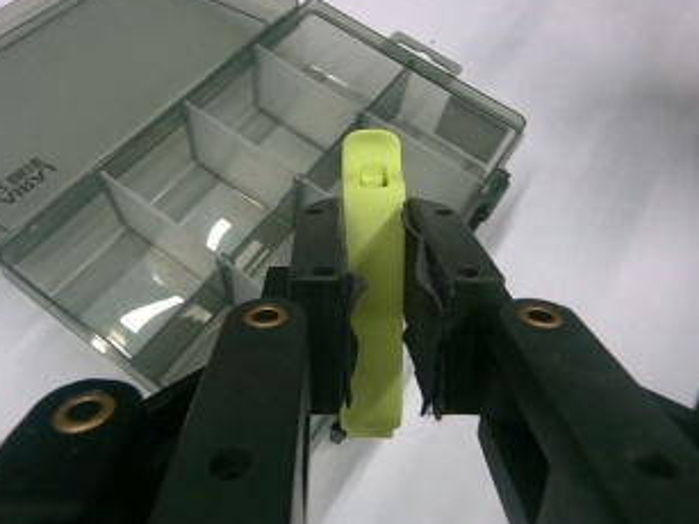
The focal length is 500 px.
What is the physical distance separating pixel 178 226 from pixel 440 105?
0.491 feet

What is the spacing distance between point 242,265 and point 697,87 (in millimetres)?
341

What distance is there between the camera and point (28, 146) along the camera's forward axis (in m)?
0.231

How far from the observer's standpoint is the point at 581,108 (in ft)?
1.036

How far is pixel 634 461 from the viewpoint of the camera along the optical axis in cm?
5.1

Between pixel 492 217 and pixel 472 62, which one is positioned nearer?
pixel 492 217

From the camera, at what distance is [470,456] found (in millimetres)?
206

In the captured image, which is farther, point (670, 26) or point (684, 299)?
point (670, 26)

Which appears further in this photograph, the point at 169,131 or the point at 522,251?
the point at 522,251

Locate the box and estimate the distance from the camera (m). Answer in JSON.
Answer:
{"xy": [201, 183], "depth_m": 0.246}

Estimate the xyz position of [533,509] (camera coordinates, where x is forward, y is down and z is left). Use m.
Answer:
(0.068, 0.034, -0.025)

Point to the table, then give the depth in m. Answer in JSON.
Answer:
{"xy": [599, 160], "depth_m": 0.297}

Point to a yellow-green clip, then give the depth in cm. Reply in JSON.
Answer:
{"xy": [374, 274], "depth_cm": 9.7}

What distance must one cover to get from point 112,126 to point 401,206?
0.201 metres

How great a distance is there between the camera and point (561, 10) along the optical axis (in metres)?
0.362

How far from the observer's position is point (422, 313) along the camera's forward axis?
0.088 meters

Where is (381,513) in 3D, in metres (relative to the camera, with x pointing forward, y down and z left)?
(0.191, 0.098, -0.012)

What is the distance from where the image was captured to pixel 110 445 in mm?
55

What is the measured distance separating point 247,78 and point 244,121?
0.026m

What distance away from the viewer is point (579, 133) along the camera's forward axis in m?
0.304
